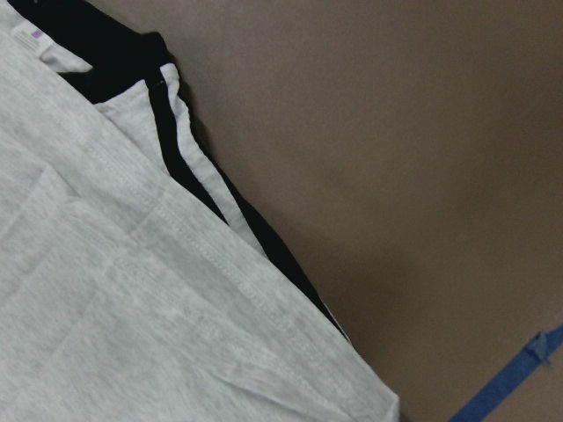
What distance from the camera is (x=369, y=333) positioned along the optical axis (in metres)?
0.199

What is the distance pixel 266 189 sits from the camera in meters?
0.212

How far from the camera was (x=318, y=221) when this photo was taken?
20.7 centimetres

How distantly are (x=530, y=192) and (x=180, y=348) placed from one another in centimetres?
18.8

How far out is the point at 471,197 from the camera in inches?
7.79

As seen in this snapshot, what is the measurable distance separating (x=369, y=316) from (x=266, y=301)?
0.051 m

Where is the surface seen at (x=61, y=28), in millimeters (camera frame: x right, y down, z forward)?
(-128, -105, 234)

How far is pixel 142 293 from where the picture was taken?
213mm

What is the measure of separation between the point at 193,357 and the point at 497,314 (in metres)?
0.150

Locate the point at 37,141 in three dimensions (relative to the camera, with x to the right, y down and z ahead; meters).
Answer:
(-0.139, -0.039, 0.231)

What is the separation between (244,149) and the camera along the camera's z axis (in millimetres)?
215

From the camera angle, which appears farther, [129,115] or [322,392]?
[129,115]

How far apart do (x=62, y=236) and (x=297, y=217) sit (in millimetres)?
130

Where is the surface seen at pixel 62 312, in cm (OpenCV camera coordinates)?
(-12.0, 5.6, 22.1)

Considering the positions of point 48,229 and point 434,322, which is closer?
point 434,322

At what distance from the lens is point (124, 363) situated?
0.214 m

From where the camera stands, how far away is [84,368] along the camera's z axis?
0.218 m

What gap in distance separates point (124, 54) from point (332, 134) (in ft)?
0.409

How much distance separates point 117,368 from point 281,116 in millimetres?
159

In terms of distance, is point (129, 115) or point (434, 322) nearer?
point (434, 322)

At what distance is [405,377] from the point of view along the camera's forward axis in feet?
0.642
